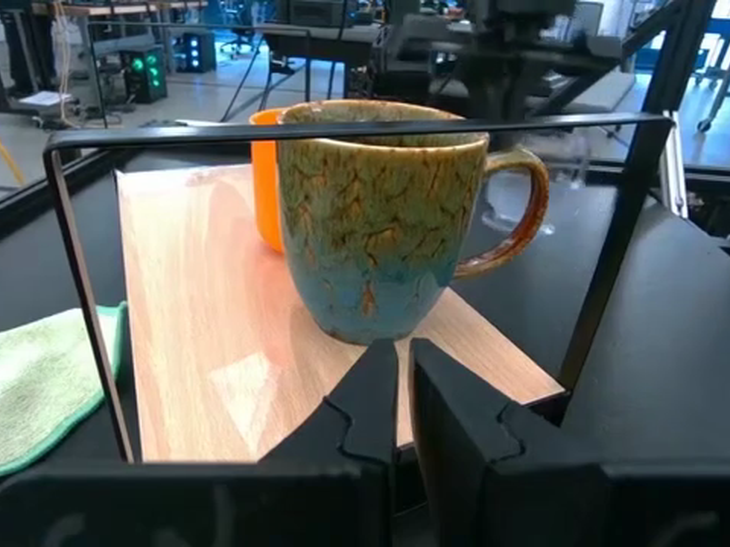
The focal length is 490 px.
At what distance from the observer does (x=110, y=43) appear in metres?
3.793

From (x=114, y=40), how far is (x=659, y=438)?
4.613 m

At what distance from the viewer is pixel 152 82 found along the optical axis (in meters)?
4.087

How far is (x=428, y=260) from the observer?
0.235m

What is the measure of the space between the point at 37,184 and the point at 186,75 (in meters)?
4.920

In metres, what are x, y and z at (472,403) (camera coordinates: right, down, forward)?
(0.016, 0.020, 0.074)

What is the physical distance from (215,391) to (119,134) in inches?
6.08

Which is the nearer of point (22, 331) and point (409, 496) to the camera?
point (409, 496)

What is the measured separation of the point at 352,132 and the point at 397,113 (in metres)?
0.160

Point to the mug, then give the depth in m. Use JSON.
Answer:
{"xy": [385, 228], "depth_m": 0.218}

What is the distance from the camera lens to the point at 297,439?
0.063 metres

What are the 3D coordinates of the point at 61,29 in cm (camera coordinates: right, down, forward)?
(-216.2, -173.9, 346.1)

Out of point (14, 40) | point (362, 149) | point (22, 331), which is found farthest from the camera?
point (14, 40)

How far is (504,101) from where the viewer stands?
0.407 m

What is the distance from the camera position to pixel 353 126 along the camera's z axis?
0.457 feet

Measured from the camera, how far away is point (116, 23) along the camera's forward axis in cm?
382.1

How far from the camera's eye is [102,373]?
141 mm

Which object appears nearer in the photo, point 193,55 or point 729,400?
point 729,400
